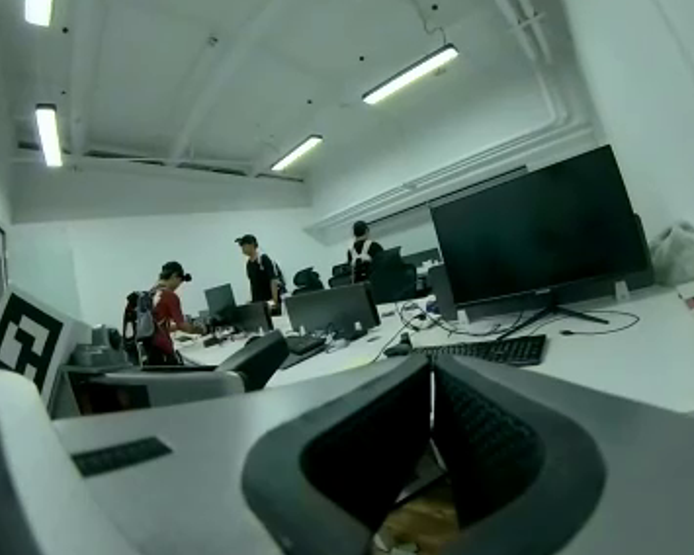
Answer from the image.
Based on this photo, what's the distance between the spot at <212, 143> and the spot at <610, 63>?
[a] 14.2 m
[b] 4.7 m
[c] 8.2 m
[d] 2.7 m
[b] 4.7 m

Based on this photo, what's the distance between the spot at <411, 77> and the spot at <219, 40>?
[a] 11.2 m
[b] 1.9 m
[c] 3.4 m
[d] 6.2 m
[b] 1.9 m

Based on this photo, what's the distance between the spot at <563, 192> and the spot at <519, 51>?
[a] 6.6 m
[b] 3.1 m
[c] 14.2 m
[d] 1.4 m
[b] 3.1 m

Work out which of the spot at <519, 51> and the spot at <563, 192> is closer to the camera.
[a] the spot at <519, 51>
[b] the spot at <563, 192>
[b] the spot at <563, 192>

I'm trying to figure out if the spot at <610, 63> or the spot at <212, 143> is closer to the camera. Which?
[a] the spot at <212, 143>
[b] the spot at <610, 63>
[b] the spot at <610, 63>

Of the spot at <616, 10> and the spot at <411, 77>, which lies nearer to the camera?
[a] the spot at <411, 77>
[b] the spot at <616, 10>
[b] the spot at <616, 10>

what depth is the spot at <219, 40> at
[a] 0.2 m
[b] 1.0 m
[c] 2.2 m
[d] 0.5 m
[c] 2.2 m

